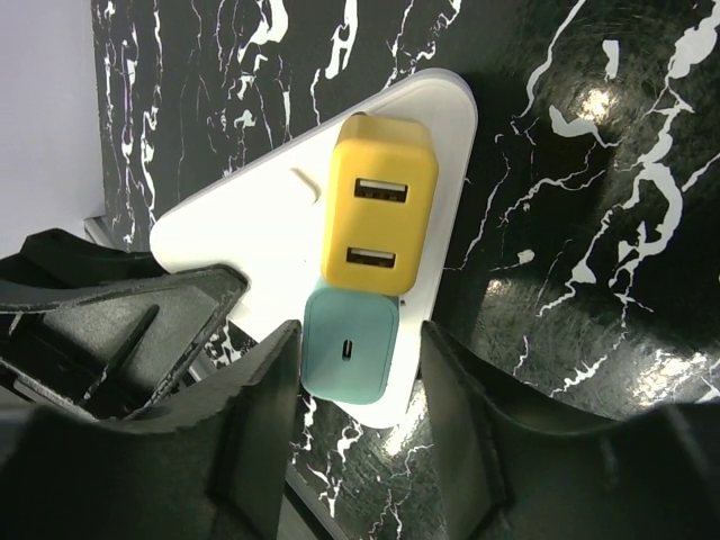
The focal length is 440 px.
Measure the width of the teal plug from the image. 27 mm.
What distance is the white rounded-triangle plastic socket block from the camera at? 162 mm.
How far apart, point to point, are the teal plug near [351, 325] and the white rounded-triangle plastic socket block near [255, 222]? 60 mm.
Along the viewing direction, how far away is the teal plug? 128 mm.
